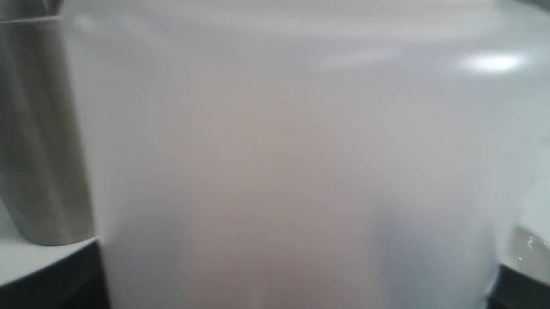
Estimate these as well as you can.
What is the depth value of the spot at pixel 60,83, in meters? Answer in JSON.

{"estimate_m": 0.159}

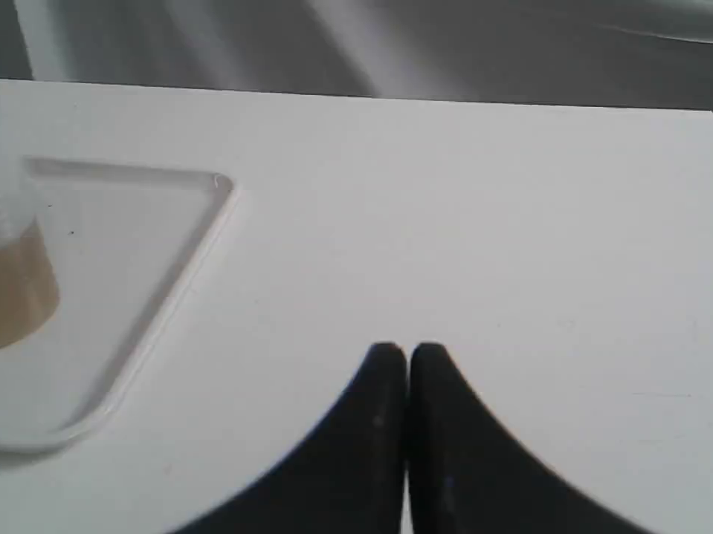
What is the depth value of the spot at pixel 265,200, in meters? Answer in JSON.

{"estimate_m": 0.512}

